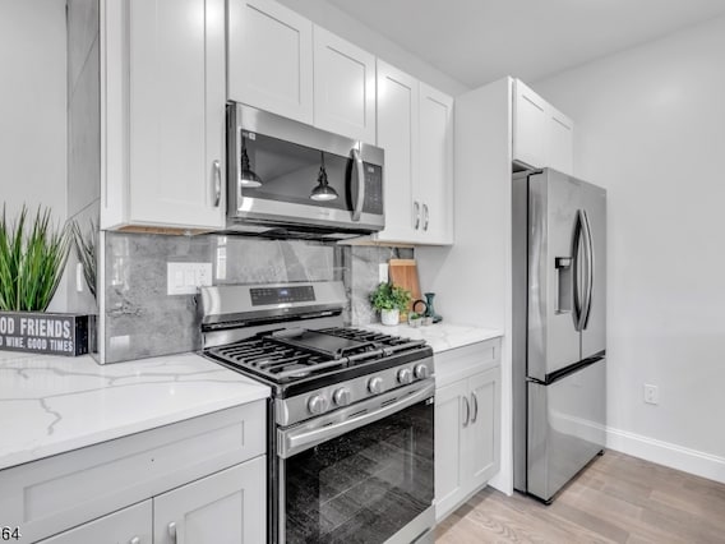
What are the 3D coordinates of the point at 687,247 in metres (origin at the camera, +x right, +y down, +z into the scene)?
(2.05, -0.16, 2.55)

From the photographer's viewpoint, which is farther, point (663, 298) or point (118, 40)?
point (663, 298)

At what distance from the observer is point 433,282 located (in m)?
2.64

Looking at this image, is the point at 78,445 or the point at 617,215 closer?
the point at 78,445

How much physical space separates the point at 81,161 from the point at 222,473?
1.46 m

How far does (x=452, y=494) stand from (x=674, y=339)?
1817 mm

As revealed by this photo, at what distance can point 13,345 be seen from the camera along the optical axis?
1.58 m

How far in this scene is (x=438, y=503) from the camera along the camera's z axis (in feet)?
6.05

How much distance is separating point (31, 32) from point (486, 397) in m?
2.87

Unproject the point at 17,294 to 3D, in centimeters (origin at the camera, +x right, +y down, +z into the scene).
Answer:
(-147, 10, 171)

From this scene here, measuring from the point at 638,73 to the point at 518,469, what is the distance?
2701mm

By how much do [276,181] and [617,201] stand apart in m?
2.47

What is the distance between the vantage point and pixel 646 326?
2.70 meters

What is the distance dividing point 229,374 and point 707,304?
2.80 meters

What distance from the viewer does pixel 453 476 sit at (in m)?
1.94

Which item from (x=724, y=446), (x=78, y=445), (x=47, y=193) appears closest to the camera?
(x=78, y=445)

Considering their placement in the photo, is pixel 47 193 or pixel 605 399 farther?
pixel 605 399

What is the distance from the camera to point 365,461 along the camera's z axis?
1.47 m

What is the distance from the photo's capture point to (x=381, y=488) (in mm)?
1532

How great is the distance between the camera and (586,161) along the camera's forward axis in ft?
9.79

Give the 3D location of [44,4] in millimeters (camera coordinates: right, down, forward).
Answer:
(-1512, -1269, 1902)

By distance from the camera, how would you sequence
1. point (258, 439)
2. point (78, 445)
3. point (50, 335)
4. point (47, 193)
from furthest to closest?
1. point (47, 193)
2. point (50, 335)
3. point (258, 439)
4. point (78, 445)

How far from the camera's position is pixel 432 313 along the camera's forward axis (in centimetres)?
254
